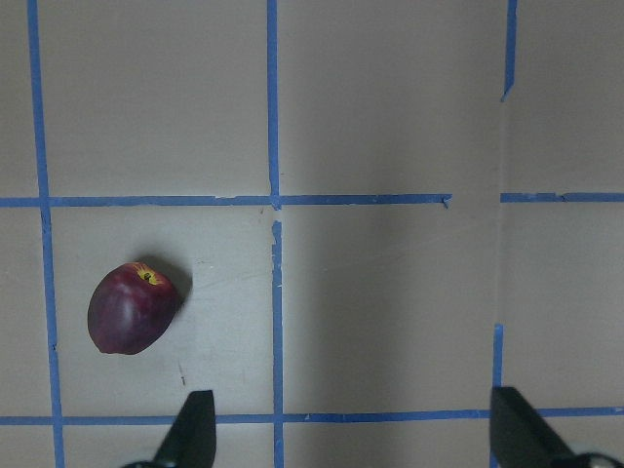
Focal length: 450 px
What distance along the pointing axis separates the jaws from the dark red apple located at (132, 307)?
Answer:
Approx. 251 mm.
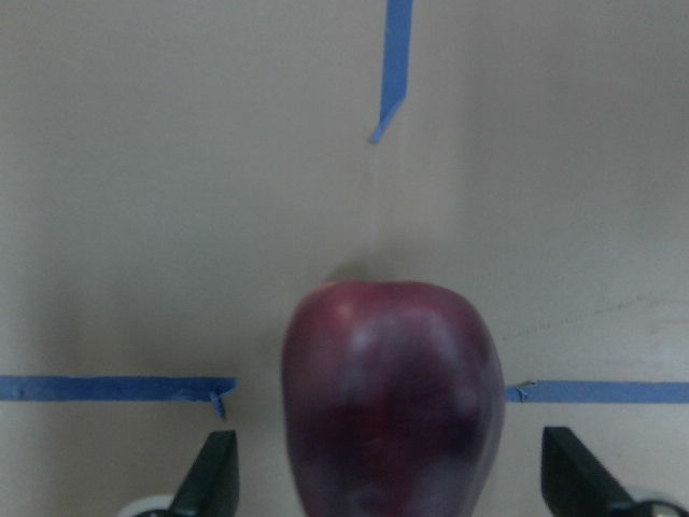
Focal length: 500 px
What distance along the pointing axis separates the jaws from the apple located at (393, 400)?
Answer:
Approx. 16 mm.
